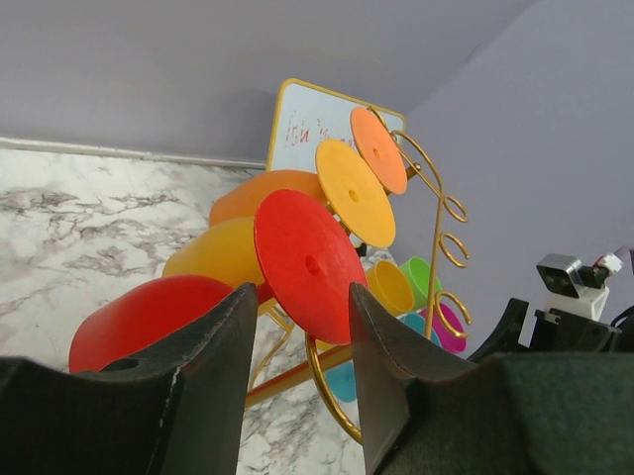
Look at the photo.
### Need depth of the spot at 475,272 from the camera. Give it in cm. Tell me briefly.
Maybe 86.9 cm.

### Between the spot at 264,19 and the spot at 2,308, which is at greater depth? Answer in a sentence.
The spot at 264,19 is further away.

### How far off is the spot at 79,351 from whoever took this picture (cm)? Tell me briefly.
About 22.3 cm.

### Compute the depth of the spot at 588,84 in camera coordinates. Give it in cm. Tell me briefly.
71.2 cm, roughly.

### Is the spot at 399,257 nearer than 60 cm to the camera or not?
No

